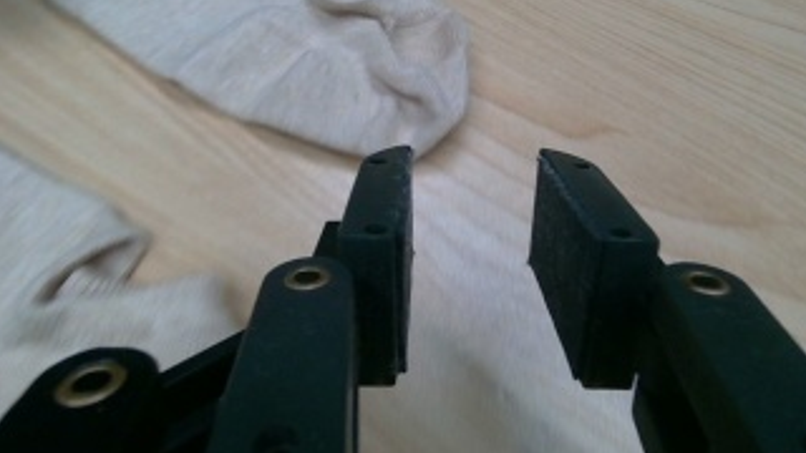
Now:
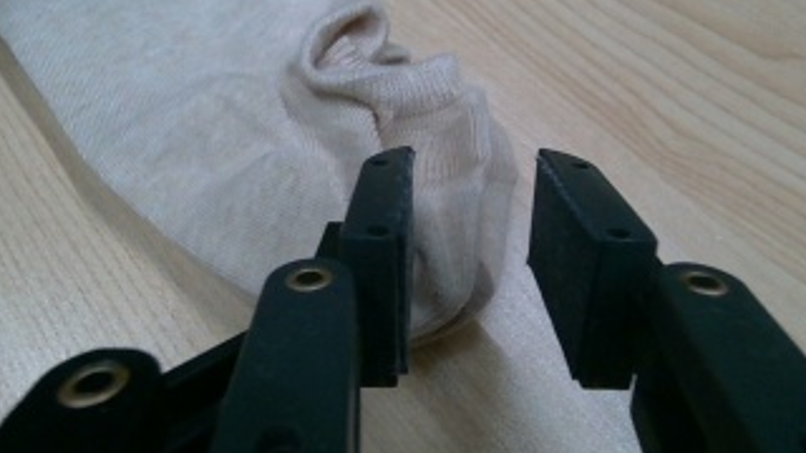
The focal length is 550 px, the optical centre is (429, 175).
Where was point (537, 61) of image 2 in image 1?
[312, 195]
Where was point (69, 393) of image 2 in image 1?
on the gripper
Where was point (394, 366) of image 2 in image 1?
on the gripper
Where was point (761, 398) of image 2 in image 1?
on the gripper
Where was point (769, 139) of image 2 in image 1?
hidden
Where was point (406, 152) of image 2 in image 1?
on the gripper
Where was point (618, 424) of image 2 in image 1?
out of view
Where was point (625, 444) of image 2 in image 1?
out of view
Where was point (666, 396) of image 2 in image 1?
on the gripper
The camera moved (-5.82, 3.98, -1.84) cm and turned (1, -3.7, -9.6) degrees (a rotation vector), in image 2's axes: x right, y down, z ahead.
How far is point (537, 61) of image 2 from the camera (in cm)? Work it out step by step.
Match in image 1: (312, 195)
Lens distortion: small
With the camera's turn undone = (312, 195) rotated by (-1, 3.7, 9.6) degrees = (346, 188)
Shift in x = 346 - 537 = -191 px
Pixels from centre = 346 - 429 = -83 px
Depth = (focal length * move right - pixels from centre * move ahead) / shift = (550 * (-5.82) - (-83) * (-1.84)) / (-191) = (-3201 - 152.72) / (-191) = -3353.72 / (-191) = 17.6 cm
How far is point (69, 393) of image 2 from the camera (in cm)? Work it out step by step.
Match in image 1: it moves with the camera, so can't triangulate
Estimated depth ~ 5.5 cm
